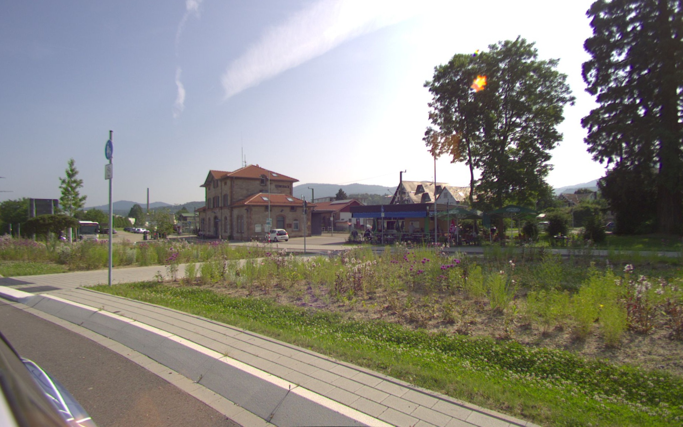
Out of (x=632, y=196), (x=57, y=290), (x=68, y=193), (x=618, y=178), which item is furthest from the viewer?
(x=618, y=178)

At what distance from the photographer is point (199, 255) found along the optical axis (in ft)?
50.8

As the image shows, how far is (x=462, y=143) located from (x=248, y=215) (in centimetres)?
2610

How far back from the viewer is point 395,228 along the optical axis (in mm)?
31905

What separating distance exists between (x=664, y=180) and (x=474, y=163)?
1338 cm

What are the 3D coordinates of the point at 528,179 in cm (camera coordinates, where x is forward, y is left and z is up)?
(2386, -1289, 212)

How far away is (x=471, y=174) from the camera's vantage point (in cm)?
3246

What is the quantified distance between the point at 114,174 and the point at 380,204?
2217 cm

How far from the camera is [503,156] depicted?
2446cm

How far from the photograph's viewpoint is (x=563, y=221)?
3131 centimetres

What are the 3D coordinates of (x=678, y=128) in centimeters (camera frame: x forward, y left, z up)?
(2792, -2693, 641)

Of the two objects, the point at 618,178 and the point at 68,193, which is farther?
the point at 618,178

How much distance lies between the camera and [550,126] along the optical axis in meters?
27.1

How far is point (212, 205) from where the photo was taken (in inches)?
2194

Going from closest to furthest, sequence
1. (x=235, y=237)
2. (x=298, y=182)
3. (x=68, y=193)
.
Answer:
(x=68, y=193) → (x=235, y=237) → (x=298, y=182)

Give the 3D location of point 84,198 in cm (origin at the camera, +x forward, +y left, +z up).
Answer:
(2819, 1999, 109)

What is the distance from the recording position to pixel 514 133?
29111 millimetres

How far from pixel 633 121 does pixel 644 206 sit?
8.08 m

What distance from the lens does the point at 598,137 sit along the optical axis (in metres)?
29.6

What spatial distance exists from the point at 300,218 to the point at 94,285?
4057 centimetres

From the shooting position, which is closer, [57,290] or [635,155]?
[57,290]

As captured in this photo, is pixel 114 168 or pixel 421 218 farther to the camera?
pixel 421 218

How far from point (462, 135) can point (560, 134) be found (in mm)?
7630
